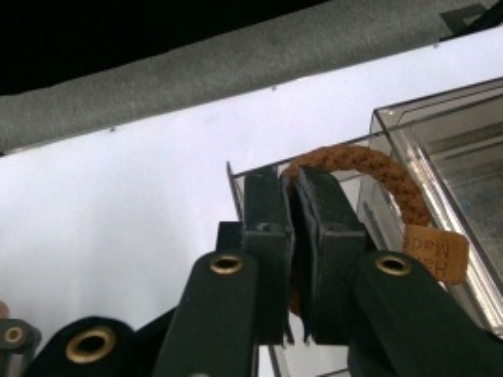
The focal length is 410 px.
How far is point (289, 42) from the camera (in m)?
1.301
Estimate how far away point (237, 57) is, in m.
1.299
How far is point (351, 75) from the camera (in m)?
0.306
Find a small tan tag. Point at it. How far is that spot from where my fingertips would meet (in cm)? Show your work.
Where the fingertips would meet: pixel (277, 192), depth ≈ 11.2 cm
Small tan tag: pixel (438, 248), depth ≈ 8.6 cm
Forward = object depth - fingertip depth = 8.6 - 11.2 = -2.6 cm
Right of the fingertips ≈ 3.2 cm
Down from the fingertips ≈ 1.0 cm
Total distance = √(forward² + right² + down²) = √((-2.6)² + 3.2² + 1.0²) = 4.2 cm
